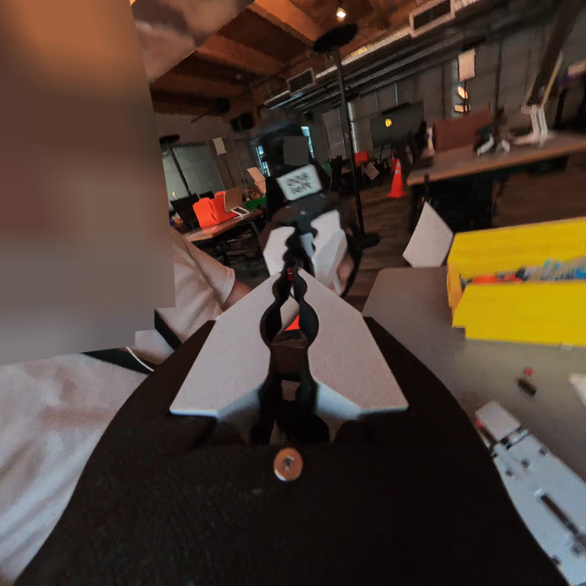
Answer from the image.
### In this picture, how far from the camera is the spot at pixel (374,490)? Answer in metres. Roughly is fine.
0.05 m

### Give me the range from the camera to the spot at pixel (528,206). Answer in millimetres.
2656 mm

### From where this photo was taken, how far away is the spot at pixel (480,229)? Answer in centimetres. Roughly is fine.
145 cm

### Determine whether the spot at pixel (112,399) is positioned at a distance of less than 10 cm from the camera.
no

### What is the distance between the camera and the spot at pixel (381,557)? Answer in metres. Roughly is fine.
0.04 m

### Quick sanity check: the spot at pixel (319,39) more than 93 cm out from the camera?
yes

